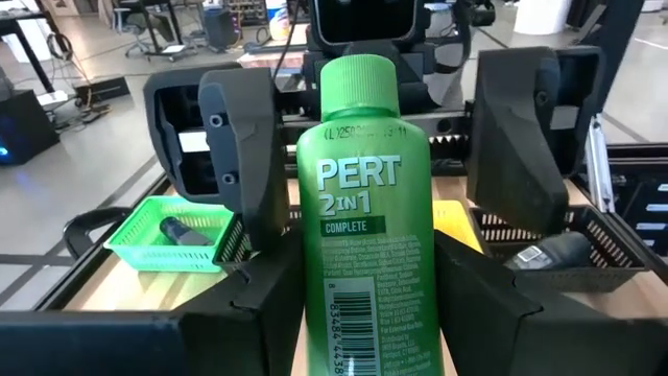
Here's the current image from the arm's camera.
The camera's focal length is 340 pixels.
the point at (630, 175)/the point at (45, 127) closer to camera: the point at (630, 175)
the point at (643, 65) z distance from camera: 3.5 metres
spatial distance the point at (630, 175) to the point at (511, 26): 5.5 metres
